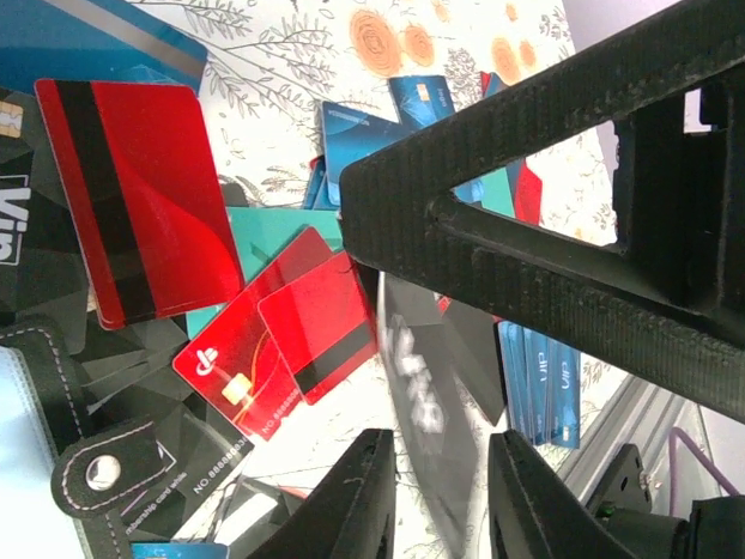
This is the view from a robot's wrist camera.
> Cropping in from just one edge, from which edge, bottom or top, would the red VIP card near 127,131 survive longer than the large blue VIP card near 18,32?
Top.
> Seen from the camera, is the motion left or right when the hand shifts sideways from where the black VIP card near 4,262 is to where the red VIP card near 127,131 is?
Right.
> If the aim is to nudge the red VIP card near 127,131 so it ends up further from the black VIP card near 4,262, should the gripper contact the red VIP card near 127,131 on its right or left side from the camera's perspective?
Left.
